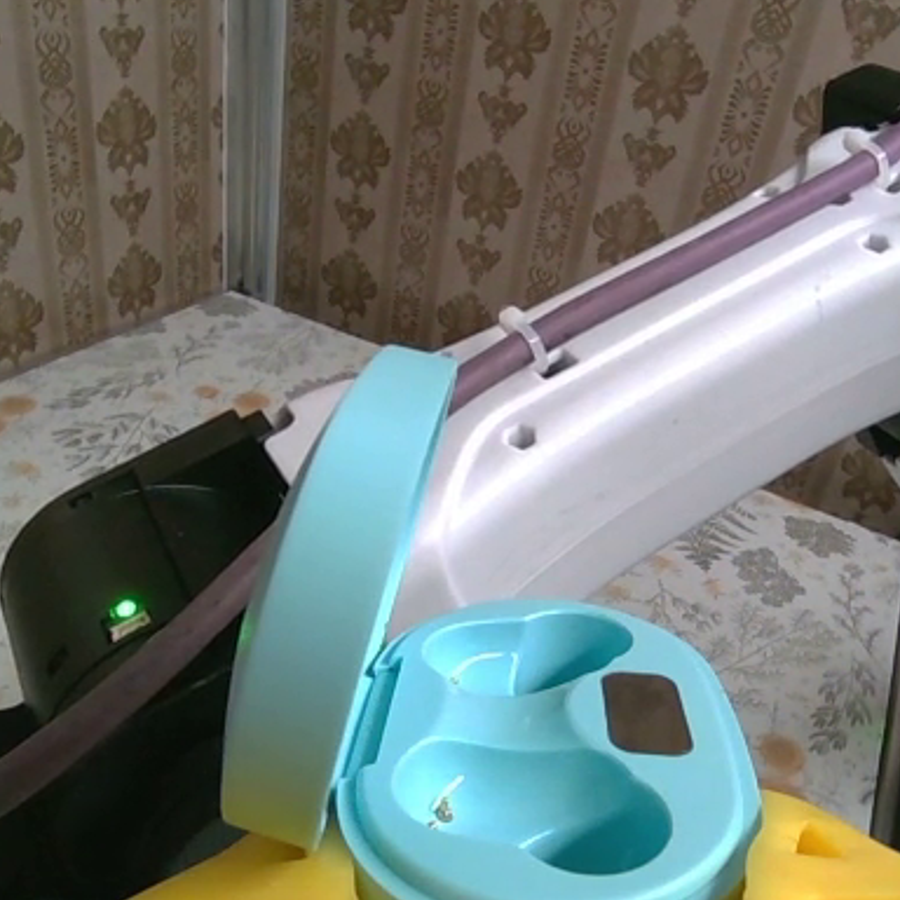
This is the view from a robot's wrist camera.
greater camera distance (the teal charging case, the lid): the teal charging case
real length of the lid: 4.5 cm
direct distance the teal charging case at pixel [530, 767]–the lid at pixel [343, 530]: 3.4 cm
